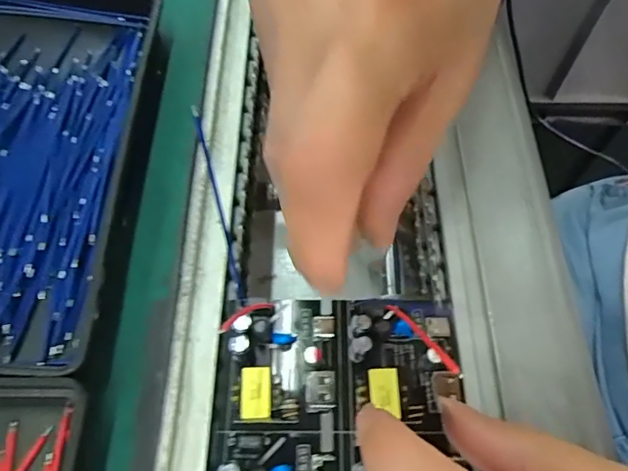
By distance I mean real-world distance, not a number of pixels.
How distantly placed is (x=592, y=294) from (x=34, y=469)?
0.331 meters

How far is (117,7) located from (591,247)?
0.340 meters

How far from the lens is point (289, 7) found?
116 mm

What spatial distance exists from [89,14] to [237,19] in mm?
76

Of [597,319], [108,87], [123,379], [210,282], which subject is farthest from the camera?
[597,319]

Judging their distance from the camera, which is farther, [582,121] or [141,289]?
[582,121]

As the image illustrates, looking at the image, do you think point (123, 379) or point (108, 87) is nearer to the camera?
point (123, 379)

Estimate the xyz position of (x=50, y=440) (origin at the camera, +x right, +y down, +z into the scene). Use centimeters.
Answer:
(-8.8, 6.8, 16.3)

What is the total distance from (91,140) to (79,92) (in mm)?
27

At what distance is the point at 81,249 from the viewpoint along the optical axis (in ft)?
0.627

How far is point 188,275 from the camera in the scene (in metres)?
0.199

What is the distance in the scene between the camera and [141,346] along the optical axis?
18.2 centimetres

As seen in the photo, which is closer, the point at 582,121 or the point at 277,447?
the point at 277,447

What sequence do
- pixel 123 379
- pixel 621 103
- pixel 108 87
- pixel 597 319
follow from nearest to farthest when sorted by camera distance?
pixel 123 379 → pixel 108 87 → pixel 597 319 → pixel 621 103

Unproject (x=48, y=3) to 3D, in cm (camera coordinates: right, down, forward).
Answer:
(-13.3, -11.6, 24.4)

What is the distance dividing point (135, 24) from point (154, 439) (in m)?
0.203

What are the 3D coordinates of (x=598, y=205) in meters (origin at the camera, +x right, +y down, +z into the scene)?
(0.216, -0.023, 0.370)

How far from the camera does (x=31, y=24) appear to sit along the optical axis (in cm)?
24.2

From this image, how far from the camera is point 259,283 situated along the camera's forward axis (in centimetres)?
31.9

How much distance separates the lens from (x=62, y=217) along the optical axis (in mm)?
194

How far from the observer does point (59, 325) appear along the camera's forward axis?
18.0 centimetres

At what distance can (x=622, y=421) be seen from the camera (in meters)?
0.287

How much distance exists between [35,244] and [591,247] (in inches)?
13.66
